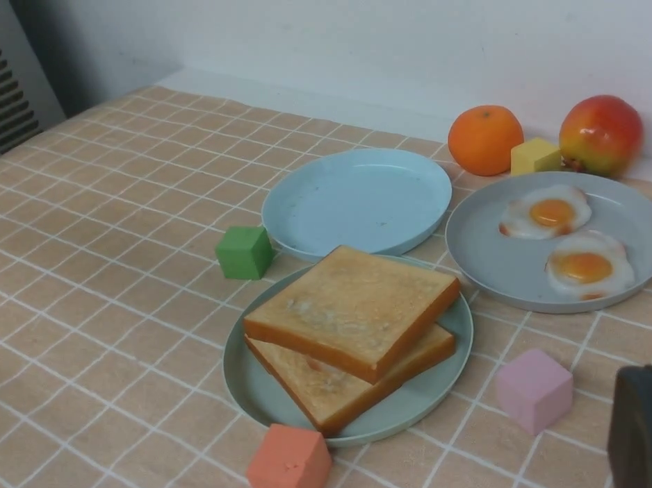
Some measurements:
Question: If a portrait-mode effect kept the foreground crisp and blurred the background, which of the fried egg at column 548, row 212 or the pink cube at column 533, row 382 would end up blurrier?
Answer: the fried egg

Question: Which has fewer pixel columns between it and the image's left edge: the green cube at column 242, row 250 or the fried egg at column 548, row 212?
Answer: the green cube

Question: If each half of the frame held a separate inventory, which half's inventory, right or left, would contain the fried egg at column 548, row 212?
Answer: right

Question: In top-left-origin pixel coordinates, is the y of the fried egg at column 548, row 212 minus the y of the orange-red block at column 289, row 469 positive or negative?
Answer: negative

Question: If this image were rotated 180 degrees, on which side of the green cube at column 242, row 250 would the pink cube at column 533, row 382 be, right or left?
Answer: left

